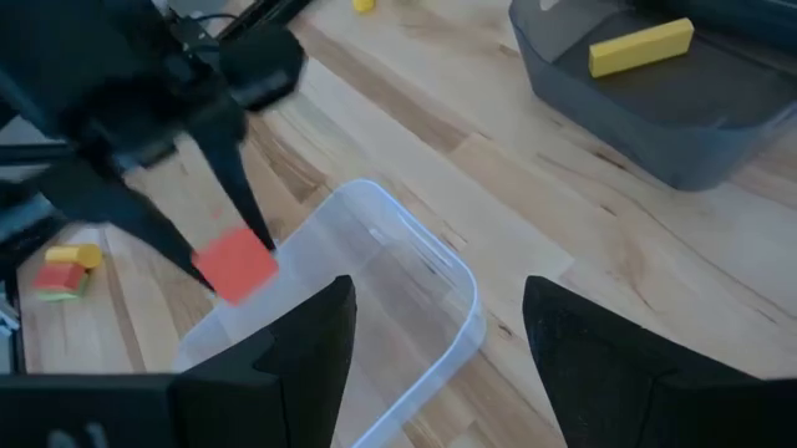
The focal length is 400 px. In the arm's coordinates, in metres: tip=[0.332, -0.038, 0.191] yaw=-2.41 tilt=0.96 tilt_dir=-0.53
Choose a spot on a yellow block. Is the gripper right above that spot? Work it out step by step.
Yellow block: at (660, 42)
Spot straight below the gripper: (538, 395)
Offset right in the picture ≈ 0.141 m
Offset up in the picture ≈ 0.250 m
Picture right, in the arm's axes = (cos(yaw), sin(yaw)) = (cos(-2.41), sin(-2.41)) = (-0.744, -0.668)
Picture up, in the arm's axes = (-sin(yaw), cos(yaw)) = (0.668, -0.744)
Move = offset right × picture right + offset up × picture up = 0.141 × (-0.744, -0.668) + 0.250 × (0.668, -0.744) = (0.062, -0.280) m
New position = tip + move = (0.332, -0.038) + (0.062, -0.280) = (0.394, -0.318) m
Distance to move = √(0.062² + (-0.280)²) = 0.287 m
Lined up (within 0.02 m)? 0.287 ≥ 0.02, so no
